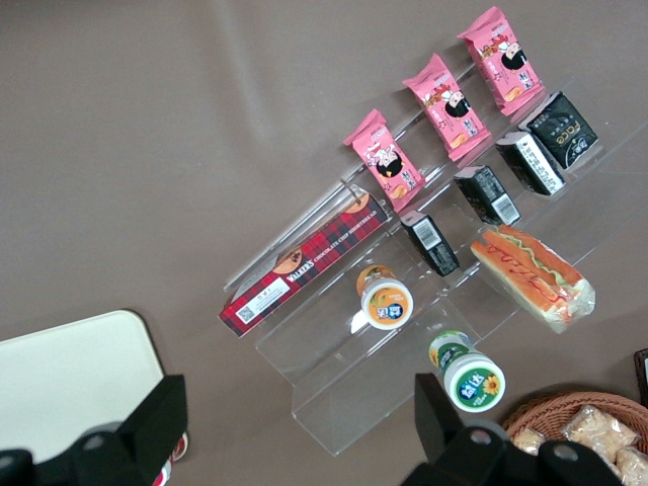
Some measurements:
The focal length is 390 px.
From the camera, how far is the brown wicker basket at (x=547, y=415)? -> 598 millimeters
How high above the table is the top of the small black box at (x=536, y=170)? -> 142 millimeters
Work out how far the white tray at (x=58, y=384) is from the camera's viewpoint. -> 612 millimeters
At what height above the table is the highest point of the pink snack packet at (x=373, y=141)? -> 66 millimeters
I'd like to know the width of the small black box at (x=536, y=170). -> 40 millimeters
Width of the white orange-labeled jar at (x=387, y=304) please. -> 52 millimeters
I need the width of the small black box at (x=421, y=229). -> 31 millimeters
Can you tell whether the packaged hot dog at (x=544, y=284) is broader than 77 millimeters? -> no
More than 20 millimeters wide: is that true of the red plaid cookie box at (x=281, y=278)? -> yes
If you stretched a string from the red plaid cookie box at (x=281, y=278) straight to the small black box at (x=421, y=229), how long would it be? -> 175 millimeters
